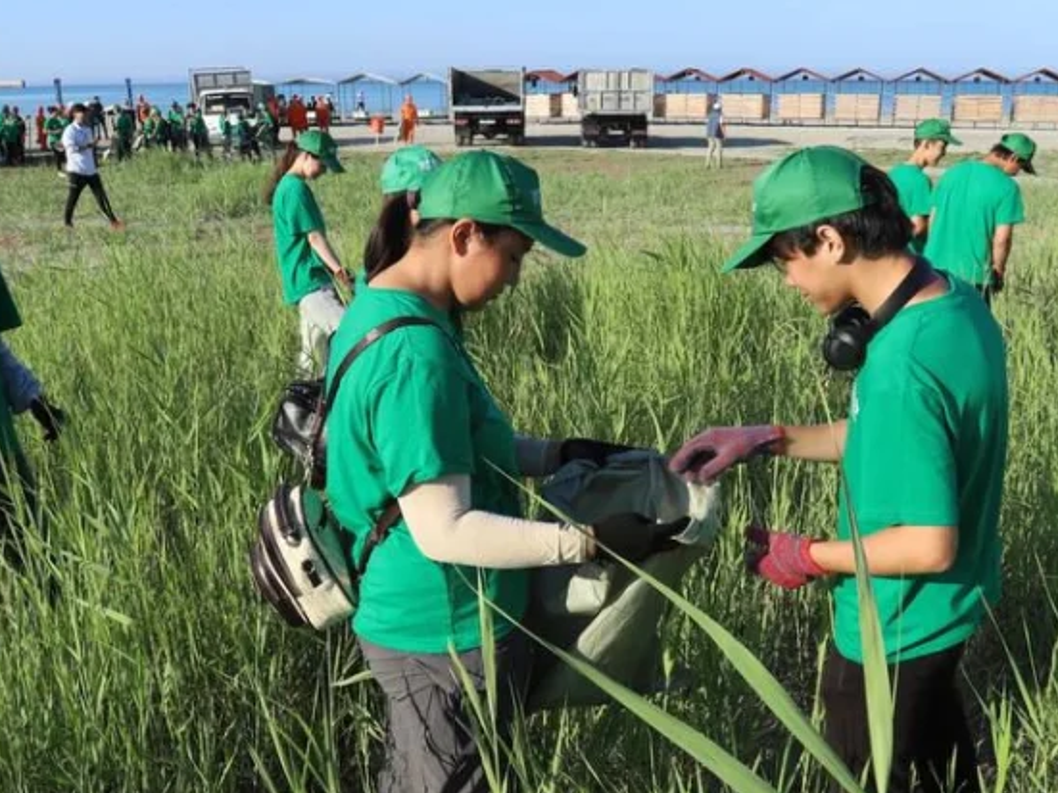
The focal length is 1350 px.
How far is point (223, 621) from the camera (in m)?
3.002
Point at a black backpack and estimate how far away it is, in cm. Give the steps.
Pixel: (304, 513)
Edges: (296, 624), (365, 333)
Apparent span = √((365 - 296)² + (624 - 333)²) = 299 px
Real span ≈ 49.4 cm
Depth = focal length · real span / apparent span = 1350 · 49.4 / 299 = 223.0 cm
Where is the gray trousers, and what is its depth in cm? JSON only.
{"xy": [440, 767], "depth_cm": 211.0}
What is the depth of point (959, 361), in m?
2.033
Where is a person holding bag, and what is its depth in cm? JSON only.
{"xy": [448, 519], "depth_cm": 194.8}
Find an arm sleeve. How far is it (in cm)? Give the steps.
Pixel: (482, 530)
Edges: (402, 509), (584, 555)
Apparent span = √((584 - 402)² + (555 - 509)²) = 188 px
Real span ≈ 27.0 cm
Depth = focal length · real span / apparent span = 1350 · 27.0 / 188 = 193.9 cm
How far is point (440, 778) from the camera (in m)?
2.109
